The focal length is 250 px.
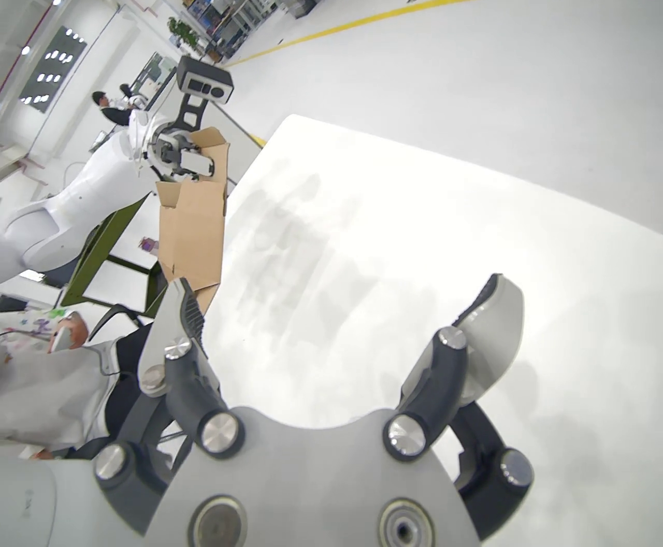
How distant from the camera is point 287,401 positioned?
1.062 feet

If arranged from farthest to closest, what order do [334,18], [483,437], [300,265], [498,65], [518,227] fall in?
[334,18] > [498,65] > [300,265] > [518,227] > [483,437]

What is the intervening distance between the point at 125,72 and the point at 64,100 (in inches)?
49.37

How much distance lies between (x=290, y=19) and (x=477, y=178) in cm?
491.4

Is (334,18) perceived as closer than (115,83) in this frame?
Yes

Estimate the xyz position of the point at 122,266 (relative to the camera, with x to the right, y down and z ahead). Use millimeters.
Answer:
(-874, 28, 1040)

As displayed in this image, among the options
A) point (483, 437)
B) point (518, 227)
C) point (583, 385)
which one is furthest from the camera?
point (518, 227)

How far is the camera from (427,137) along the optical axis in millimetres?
1156

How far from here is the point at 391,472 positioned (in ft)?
0.168

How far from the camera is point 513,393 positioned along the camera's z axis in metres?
0.185

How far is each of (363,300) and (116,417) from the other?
0.866 metres

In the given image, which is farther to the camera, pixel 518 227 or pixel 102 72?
pixel 102 72

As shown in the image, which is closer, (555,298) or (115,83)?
(555,298)

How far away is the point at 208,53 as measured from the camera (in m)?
4.512

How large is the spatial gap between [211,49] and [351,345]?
616.2 cm

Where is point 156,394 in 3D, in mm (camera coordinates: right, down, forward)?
(-53, 42, 75)

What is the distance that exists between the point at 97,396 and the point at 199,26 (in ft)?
19.520

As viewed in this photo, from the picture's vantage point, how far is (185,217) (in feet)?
0.999

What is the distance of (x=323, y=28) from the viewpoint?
8.398ft

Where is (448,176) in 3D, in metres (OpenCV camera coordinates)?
(0.151, -0.102, 0.294)

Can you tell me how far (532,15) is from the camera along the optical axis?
3.390ft

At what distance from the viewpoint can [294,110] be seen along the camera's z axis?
2133 mm

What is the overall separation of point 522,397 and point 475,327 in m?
0.175
